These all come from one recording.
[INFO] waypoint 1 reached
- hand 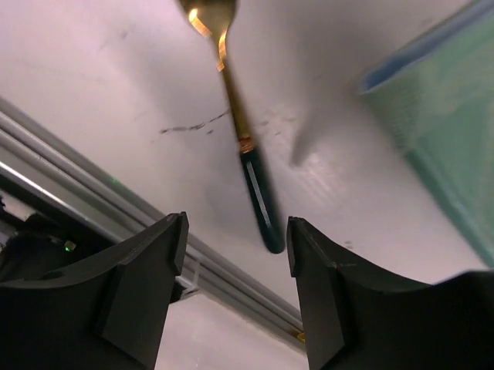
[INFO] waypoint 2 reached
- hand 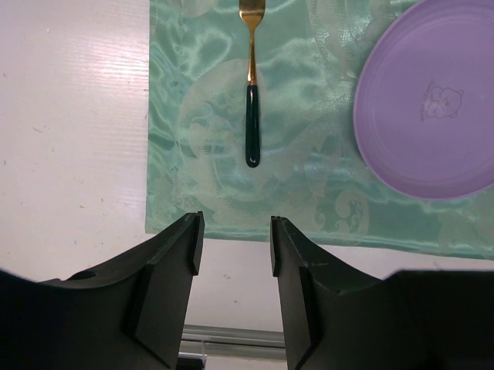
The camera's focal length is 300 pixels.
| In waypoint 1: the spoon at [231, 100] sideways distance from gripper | Left 1mm |
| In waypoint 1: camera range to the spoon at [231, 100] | 139mm |
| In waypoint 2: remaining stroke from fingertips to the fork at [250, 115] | 167mm |
